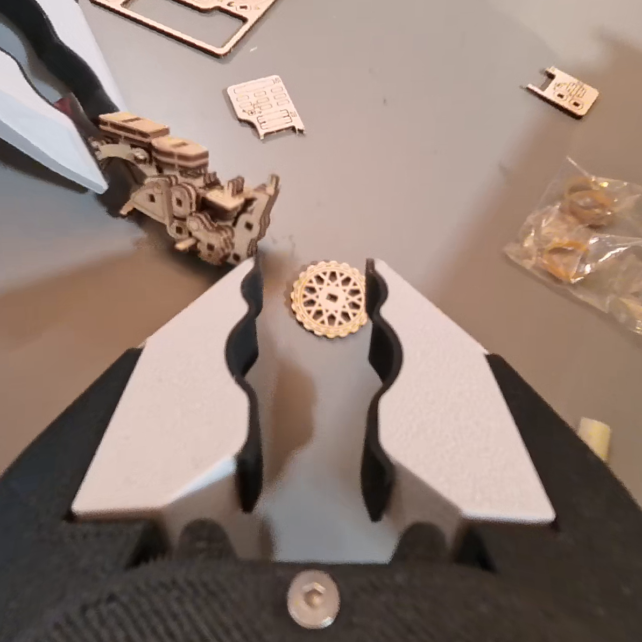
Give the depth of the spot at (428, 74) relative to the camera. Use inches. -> 9
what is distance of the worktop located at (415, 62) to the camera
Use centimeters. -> 23
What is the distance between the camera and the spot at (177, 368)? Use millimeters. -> 88
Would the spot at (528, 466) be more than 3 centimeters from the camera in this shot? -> yes
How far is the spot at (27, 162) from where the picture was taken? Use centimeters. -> 19
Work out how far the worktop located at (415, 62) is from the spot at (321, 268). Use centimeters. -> 14
